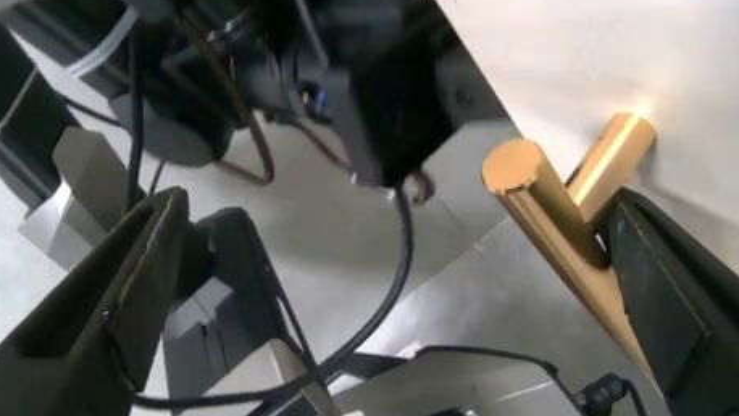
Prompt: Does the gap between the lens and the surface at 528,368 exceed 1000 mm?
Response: No

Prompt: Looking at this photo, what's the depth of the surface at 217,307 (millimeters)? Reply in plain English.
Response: Looks like 535 mm.

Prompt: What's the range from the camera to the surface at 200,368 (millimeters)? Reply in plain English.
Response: Roughly 513 mm.

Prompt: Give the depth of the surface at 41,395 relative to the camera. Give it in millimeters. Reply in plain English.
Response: Depth: 77 mm.

